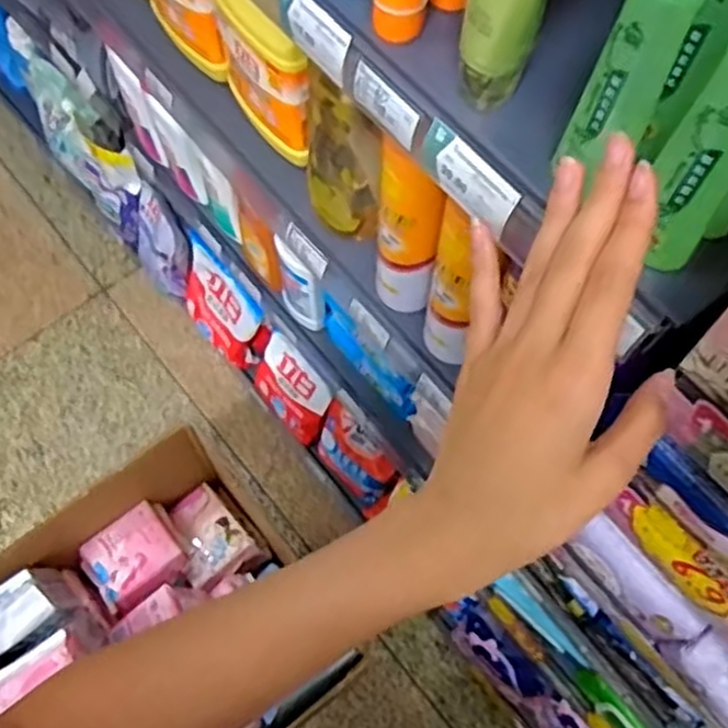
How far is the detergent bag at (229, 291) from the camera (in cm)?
140.4
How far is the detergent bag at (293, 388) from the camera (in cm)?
137.2
